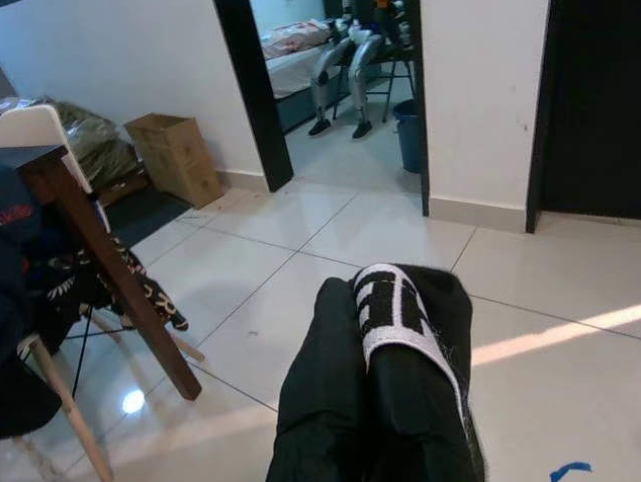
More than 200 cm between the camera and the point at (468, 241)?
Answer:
no
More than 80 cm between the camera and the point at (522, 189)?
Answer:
yes
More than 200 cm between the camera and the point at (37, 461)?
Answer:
no
